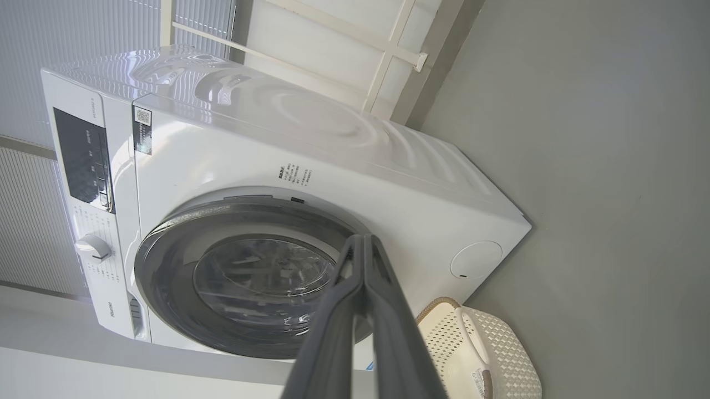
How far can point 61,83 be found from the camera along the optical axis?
29.8 centimetres

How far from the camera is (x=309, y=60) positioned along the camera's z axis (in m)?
1.030

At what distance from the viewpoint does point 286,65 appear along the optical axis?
1.016 metres

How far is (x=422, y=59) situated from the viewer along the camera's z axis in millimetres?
1041

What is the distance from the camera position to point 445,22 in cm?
96.9

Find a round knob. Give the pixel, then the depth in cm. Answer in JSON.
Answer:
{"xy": [93, 248], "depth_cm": 39.3}

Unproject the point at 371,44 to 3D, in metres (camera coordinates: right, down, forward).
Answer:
(0.071, -0.580, 1.017)

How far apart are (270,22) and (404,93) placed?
565 mm

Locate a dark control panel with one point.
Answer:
(82, 158)

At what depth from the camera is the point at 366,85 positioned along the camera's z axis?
109.9cm

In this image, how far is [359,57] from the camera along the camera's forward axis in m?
1.045

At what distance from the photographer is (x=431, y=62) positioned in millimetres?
1009

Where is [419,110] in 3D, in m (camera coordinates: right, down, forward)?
(0.258, -0.340, 1.051)

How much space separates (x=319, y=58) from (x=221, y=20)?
35.5 centimetres
